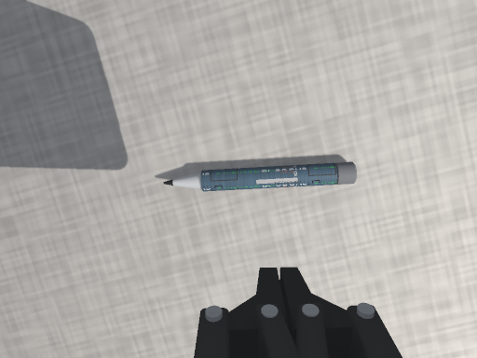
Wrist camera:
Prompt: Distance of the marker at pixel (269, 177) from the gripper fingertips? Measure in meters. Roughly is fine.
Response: ~0.09 meters.

